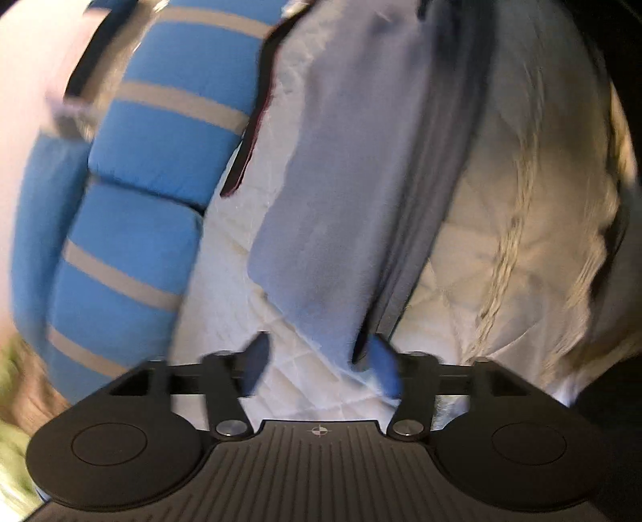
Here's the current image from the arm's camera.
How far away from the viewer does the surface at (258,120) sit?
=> 489 mm.
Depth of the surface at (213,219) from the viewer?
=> 527 mm.
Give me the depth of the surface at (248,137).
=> 501 mm.
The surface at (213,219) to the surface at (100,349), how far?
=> 400 mm.
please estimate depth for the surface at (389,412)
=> 162 mm.
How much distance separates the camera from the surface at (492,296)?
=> 140 mm.
